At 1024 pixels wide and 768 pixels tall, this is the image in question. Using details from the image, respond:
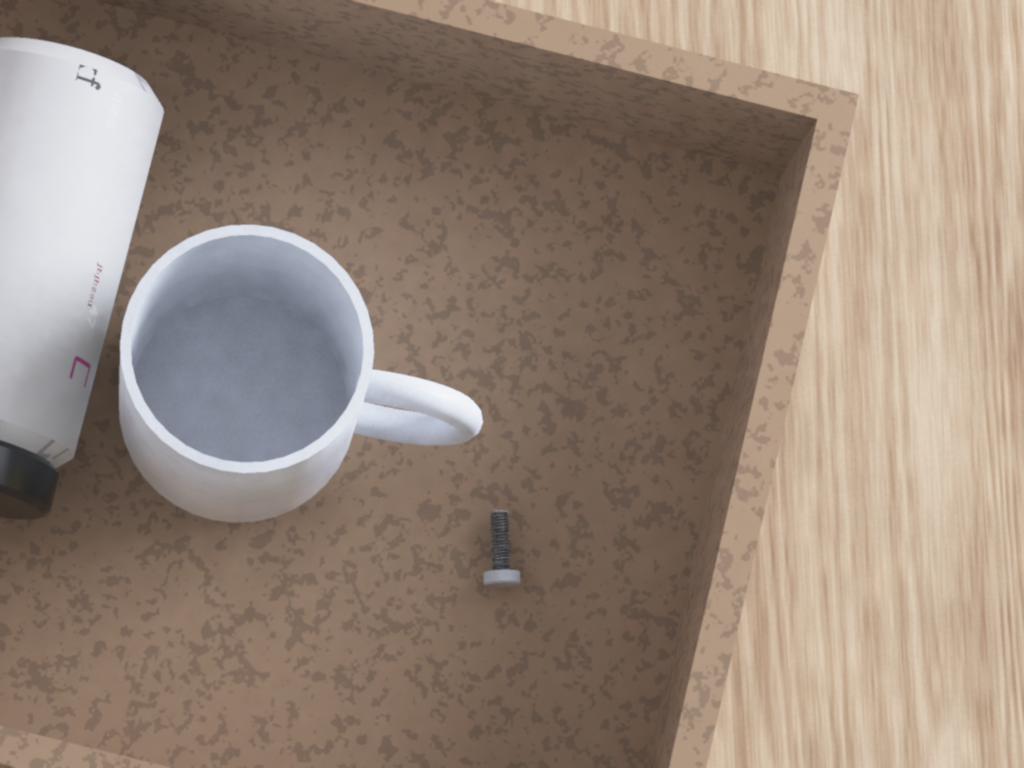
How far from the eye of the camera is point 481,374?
1.389m

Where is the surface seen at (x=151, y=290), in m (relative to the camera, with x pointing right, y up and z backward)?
(-0.106, 0.028, -1.303)

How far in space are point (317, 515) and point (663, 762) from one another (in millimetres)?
141

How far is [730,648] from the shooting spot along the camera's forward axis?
1306 millimetres

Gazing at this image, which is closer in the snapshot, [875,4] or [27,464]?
[27,464]

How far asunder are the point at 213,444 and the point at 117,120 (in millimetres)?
109

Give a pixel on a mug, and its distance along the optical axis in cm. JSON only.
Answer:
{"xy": [261, 376], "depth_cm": 137.8}

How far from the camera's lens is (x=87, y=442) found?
54.07 inches

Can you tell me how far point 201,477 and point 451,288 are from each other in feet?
0.421

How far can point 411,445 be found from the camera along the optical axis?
1.383 m

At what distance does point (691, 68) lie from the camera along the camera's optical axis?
133.9 centimetres

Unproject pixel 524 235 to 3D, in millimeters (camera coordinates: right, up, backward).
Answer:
(4, 47, -1399)

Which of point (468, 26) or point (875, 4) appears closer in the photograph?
point (468, 26)

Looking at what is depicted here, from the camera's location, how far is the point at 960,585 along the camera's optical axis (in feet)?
4.571

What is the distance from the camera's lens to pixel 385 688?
4.485ft

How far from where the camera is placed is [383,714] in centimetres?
136.6

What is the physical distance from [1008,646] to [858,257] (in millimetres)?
133

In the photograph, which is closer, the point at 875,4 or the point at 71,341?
the point at 71,341
